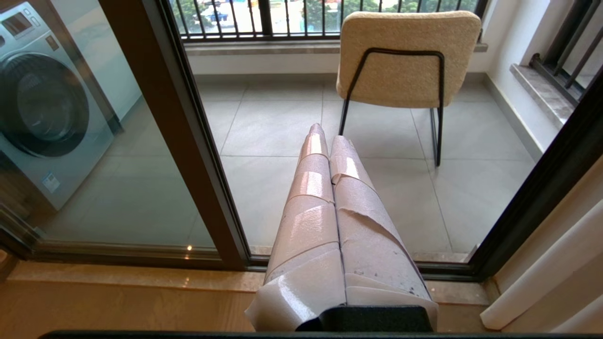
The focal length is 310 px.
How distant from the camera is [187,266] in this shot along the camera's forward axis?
130.7 cm

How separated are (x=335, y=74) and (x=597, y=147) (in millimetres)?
1909

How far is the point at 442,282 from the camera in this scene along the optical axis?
1.234 metres

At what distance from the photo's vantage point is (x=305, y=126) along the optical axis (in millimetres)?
2001

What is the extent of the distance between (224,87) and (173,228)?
157.1 cm

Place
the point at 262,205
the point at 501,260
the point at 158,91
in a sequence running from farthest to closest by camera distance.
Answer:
the point at 262,205
the point at 501,260
the point at 158,91

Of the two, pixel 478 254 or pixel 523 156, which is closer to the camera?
pixel 478 254

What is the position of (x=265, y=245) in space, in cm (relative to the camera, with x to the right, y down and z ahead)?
(-17.1, 32.1, 143.6)

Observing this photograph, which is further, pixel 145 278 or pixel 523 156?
pixel 523 156

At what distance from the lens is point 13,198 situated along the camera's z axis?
1095mm

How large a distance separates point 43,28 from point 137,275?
1.028 meters

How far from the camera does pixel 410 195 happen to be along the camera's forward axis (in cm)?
158.5

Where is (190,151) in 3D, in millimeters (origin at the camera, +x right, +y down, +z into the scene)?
(-298, -69, 813)

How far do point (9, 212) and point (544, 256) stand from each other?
6.105 feet

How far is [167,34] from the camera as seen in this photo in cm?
62.6

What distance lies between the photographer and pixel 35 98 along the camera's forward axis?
73.5 centimetres

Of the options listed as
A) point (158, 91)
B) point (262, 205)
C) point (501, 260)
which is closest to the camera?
point (158, 91)

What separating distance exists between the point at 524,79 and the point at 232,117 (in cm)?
185.4

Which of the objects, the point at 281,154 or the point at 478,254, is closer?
the point at 478,254

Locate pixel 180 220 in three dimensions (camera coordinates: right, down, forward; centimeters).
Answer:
(-43.8, 15.7, 109.8)

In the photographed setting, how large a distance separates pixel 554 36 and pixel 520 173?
0.832 metres

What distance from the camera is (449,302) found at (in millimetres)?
1173

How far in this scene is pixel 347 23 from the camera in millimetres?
1245
